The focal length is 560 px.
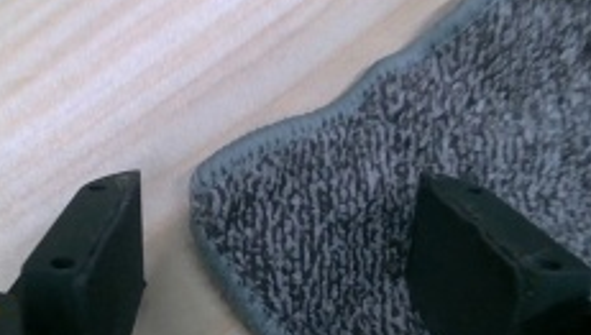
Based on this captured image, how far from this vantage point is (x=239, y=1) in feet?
0.427

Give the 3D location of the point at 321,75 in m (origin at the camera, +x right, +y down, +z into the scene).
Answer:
(0.005, -0.020, 0.126)

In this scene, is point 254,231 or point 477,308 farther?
point 254,231

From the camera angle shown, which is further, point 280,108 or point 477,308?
point 280,108

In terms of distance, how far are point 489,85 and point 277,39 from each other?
0.157 feet

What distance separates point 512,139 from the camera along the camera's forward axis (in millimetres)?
122

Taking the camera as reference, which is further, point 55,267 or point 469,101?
point 469,101

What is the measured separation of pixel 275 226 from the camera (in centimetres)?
11.2

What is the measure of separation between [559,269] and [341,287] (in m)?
0.048

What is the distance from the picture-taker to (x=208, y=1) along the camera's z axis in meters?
0.129

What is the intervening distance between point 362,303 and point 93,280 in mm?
59

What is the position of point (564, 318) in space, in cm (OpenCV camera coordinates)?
(3.3, 1.9, 7.1)

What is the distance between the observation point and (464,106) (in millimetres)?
126

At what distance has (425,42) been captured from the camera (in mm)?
130

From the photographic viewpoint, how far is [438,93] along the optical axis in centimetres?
12.6

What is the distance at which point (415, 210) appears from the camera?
3.79 inches

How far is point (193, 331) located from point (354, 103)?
5.9 centimetres
